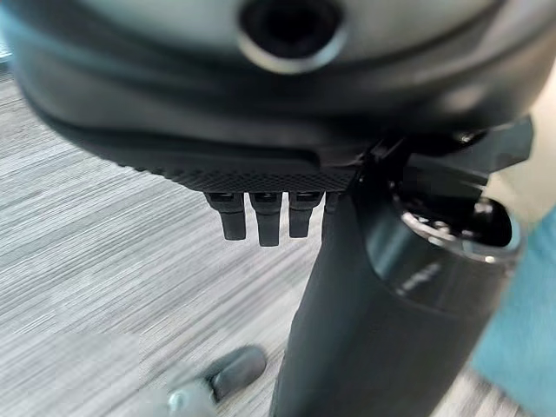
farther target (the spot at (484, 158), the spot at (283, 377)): the spot at (283, 377)
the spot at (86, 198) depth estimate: 57 centimetres
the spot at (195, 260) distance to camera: 58 centimetres
